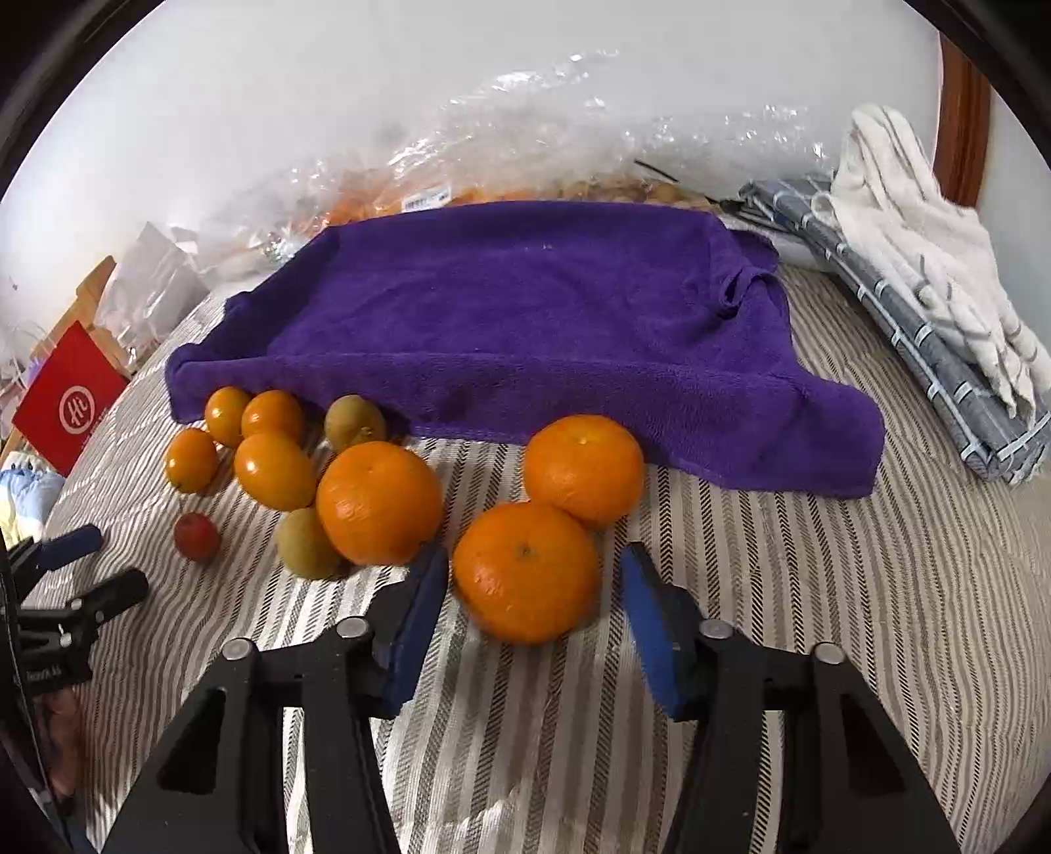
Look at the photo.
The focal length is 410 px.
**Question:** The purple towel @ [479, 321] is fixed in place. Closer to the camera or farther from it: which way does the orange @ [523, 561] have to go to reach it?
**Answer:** farther

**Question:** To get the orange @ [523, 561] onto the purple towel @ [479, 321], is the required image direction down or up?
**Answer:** up

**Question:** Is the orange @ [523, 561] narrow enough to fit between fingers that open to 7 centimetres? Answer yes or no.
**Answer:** yes

